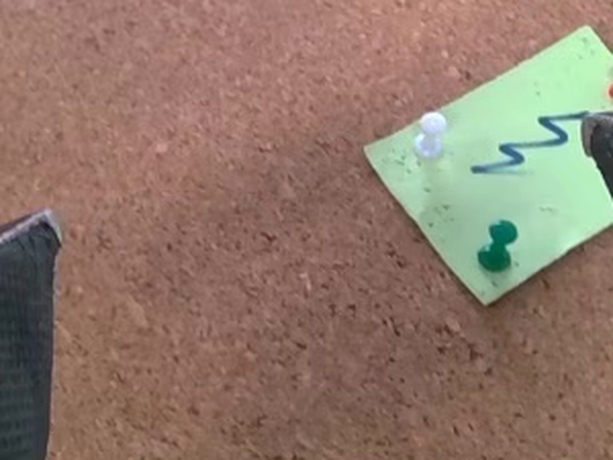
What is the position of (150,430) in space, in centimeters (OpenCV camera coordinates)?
(-3.5, 4.5, 18.2)

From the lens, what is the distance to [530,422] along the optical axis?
0.19 meters

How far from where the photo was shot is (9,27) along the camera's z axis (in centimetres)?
23.0

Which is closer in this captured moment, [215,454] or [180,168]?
[215,454]

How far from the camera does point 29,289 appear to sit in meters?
0.09

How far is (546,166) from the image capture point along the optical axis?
0.22 m

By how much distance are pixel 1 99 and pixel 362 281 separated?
112 mm

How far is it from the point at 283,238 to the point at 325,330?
26 millimetres

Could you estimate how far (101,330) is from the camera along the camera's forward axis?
19.1 centimetres

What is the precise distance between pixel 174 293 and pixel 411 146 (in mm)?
76

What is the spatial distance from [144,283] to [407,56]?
103 millimetres

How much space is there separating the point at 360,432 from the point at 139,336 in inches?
2.18

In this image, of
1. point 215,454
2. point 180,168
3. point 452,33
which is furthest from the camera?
point 452,33

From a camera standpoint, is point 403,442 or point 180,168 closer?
point 403,442

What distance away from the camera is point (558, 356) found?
19.8cm

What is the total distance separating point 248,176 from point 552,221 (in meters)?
0.08

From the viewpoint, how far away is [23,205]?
204mm

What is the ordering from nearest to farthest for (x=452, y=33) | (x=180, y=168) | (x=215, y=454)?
(x=215, y=454), (x=180, y=168), (x=452, y=33)

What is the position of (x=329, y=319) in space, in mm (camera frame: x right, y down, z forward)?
(6, 21, 197)

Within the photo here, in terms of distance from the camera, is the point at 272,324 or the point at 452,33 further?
the point at 452,33

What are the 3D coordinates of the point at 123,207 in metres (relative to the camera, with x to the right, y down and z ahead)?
(-0.047, -0.006, 0.206)

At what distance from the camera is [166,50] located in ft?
0.76

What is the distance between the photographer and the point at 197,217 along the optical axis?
0.677 feet
